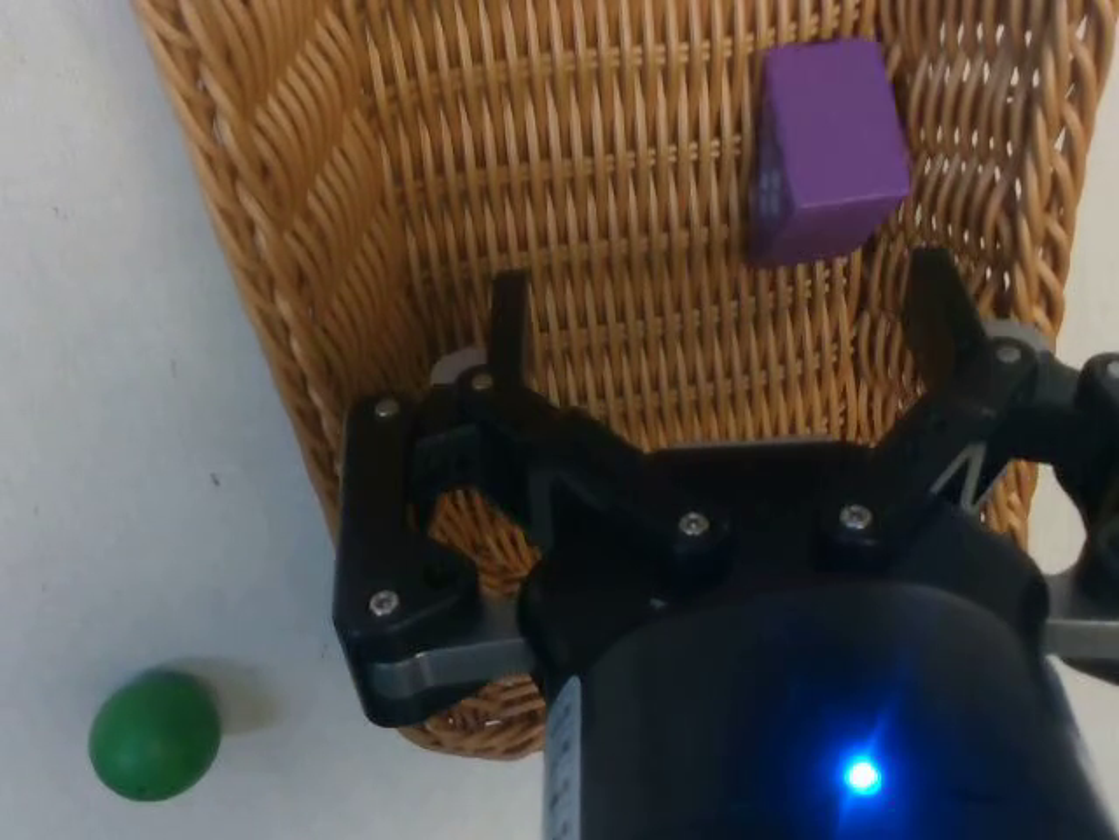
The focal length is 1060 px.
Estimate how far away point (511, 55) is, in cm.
26.0
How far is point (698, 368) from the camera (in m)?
0.316
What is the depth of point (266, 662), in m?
0.395
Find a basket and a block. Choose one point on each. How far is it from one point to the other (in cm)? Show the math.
Basket: pixel (394, 153), depth ≈ 27.0 cm
Block: pixel (833, 156), depth ≈ 26.0 cm
Offset in the image plane ≈ 10.8 cm
Depth offset = 27.0 − 26.0 = 1.0 cm
Straight-line distance = √(offset in the image plane² + depth offset²) = √(10.8² + 1.0²) = 10.8 cm
